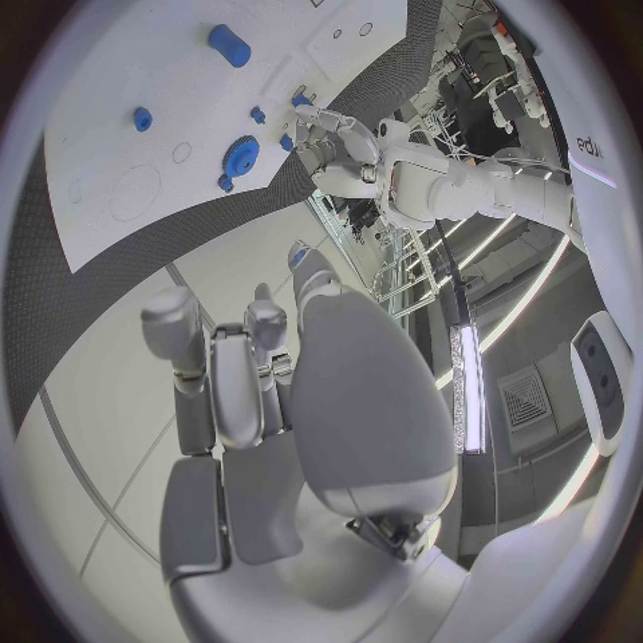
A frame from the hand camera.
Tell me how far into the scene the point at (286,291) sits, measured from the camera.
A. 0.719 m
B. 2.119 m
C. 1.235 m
C

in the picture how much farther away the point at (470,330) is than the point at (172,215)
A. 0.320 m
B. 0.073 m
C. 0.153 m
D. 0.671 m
A

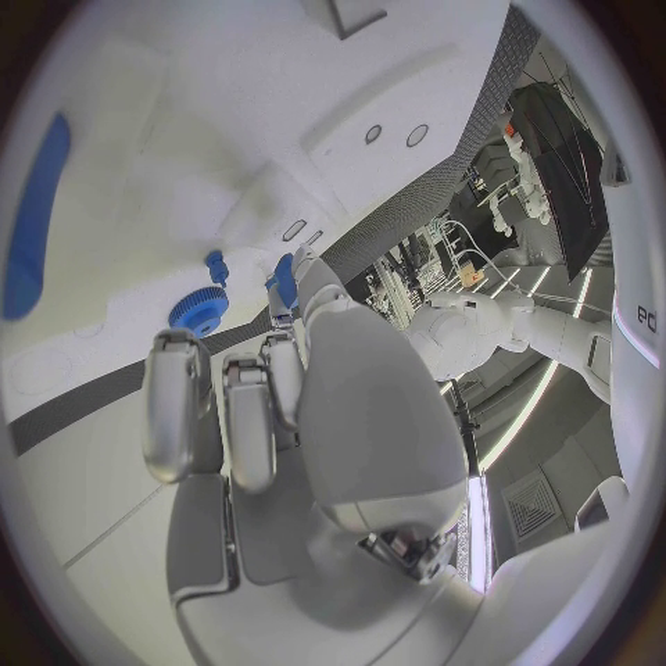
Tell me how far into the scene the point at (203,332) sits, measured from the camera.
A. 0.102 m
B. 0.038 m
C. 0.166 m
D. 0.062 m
C

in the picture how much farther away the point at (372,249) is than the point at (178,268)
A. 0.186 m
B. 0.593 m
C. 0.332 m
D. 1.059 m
C

